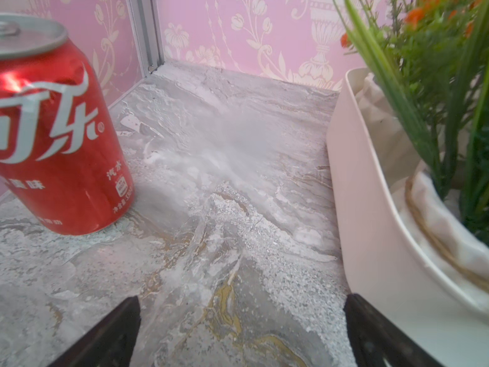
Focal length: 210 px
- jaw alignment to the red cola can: 0.093 m left, 0.074 m up
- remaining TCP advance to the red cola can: 0.032 m
